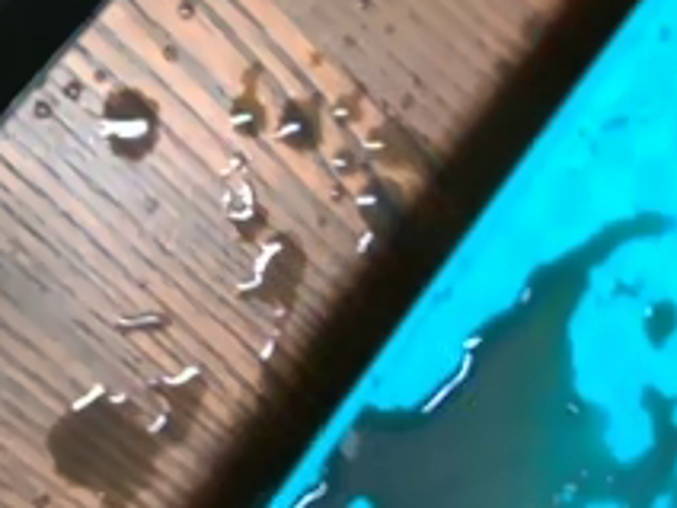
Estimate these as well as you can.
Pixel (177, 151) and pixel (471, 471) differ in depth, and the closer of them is pixel (177, 151).
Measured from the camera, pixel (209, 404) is 21.0 centimeters away.
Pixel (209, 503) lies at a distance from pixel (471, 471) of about 6.4 centimeters.
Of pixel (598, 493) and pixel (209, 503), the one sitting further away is pixel (598, 493).
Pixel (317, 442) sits 21.3 centimeters from the camera.
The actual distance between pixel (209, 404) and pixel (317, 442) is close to 2.3 centimeters.
